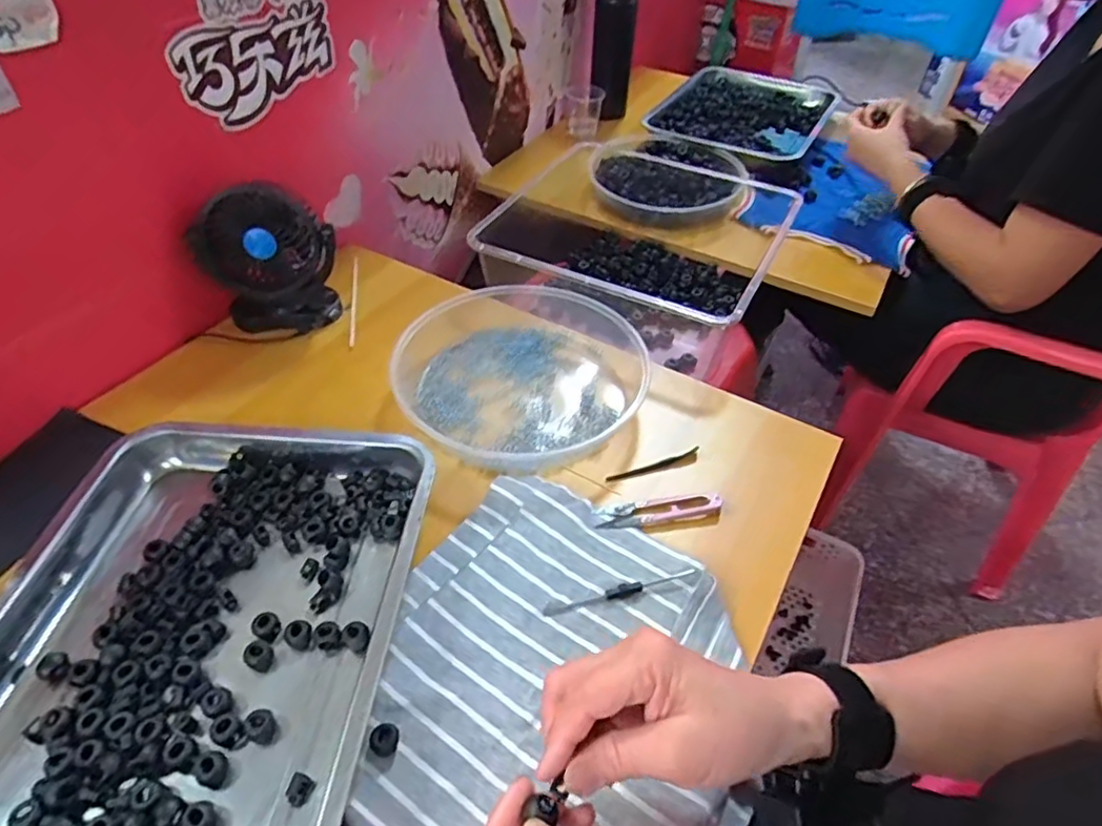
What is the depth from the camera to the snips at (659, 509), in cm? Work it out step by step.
Edges: (597, 519), (722, 504)
Real size across the view ≈ 10.0 cm
Apparent size = √((722 - 597)² + (519 - 504)²) = 126 px
Focal length ≈ 650 px
Distance = focal length × real size / apparent size = 650 × 10.0 / 126 = 51.6 cm
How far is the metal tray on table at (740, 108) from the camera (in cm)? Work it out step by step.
Edges: (642, 124), (837, 101)
Real size across the view ≈ 34.5 cm
Apparent size = √((837 - 642)² + (124 - 101)²) = 196 px
Distance = focal length × real size / apparent size = 650 × 34.5 / 196 = 114.4 cm
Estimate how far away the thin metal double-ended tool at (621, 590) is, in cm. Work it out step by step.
Edges: (543, 611), (699, 571)
Real size across the view ≈ 11.6 cm
Apparent size = √((699 - 543)² + (611 - 571)²) = 161 px
Distance = focal length × real size / apparent size = 650 × 11.6 / 161 = 46.8 cm
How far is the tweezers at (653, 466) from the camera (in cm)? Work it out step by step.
Edges: (606, 482), (698, 450)
Real size across the view ≈ 8.3 cm
Apparent size = √((698 - 606)² + (482 - 450)²) = 97 px
Distance = focal length × real size / apparent size = 650 × 8.3 / 97 = 55.6 cm
